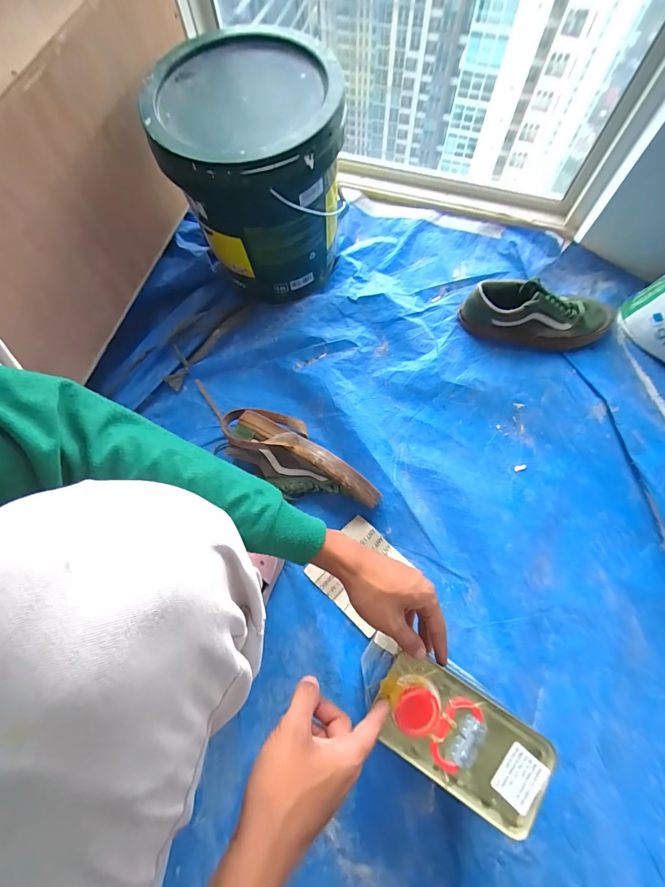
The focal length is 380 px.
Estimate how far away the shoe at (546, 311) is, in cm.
73.0
